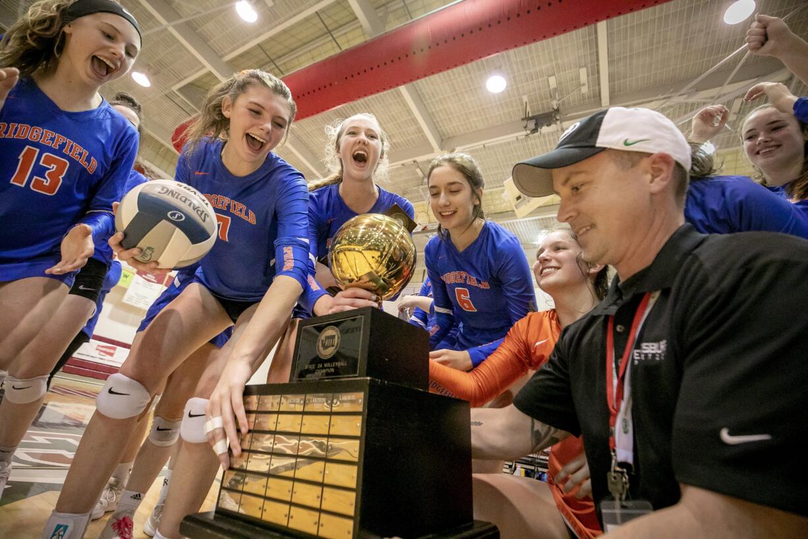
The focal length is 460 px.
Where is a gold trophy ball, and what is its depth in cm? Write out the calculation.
Position in the image: (372, 255)
Endpoints: (332, 239), (413, 268)
Size in the image = √((413 − 332)² + (268 − 239)²) = 86 px
Actual size ≈ 18.6 cm
Distance from the camera = focal length × actual size / size in the image = 460 × 18.6 / 86 = 99.5 cm
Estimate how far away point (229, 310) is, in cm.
132.3
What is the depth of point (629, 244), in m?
0.78
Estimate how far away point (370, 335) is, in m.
0.80
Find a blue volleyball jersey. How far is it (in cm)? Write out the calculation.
Position in the image: (250, 222)
Endpoints: (220, 140), (268, 287)
Size in the image = √((268 − 220)² + (287 − 140)²) = 155 px
Actual size ≈ 44.5 cm
Distance from the camera = focal length × actual size / size in the image = 460 × 44.5 / 155 = 132.1 cm
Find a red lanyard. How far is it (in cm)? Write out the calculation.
Position in the image: (624, 363)
Endpoints: (609, 447), (646, 292)
Size in the image = √((646 − 609)² + (447 − 292)²) = 159 px
Actual size ≈ 25.6 cm
Distance from the camera = focal length × actual size / size in the image = 460 × 25.6 / 159 = 74.1 cm
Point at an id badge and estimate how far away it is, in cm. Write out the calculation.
Position in the image: (622, 512)
Endpoints: (601, 516), (650, 504)
Size in the image = √((650 − 601)² + (516 − 504)²) = 50 px
Actual size ≈ 7.3 cm
Distance from the camera = focal length × actual size / size in the image = 460 × 7.3 / 50 = 67.2 cm
